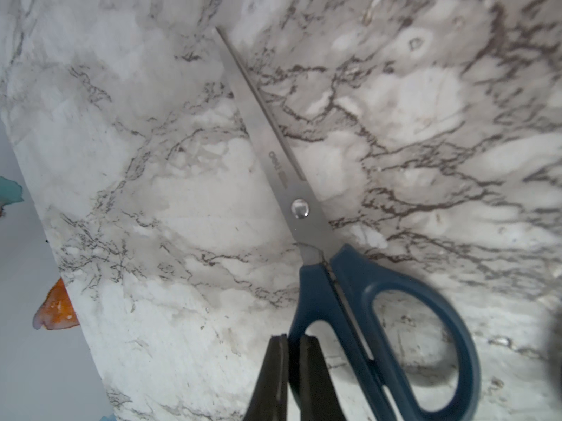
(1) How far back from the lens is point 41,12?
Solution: 15.7 cm.
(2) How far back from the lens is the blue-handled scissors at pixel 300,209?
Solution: 9.8 cm.
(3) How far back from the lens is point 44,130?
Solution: 18.2 cm.
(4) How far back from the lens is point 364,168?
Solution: 8.8 cm.
